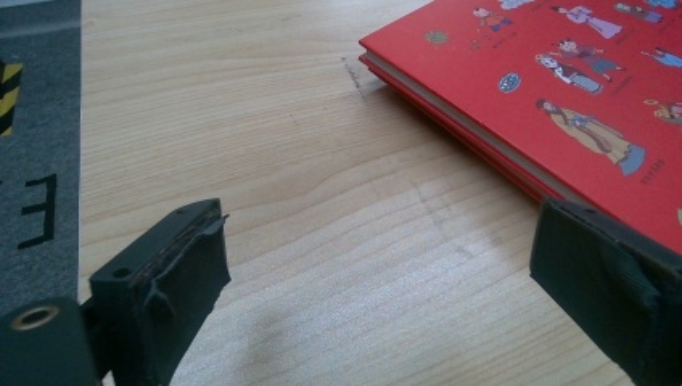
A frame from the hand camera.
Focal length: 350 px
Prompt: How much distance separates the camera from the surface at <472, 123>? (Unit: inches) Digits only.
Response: 6.0

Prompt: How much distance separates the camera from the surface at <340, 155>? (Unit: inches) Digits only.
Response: 7.0

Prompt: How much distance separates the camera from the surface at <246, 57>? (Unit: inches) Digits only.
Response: 8.6

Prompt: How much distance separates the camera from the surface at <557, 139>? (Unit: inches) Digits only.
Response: 5.7

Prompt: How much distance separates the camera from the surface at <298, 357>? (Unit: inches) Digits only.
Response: 5.0

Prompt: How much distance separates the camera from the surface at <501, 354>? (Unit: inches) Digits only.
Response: 5.0

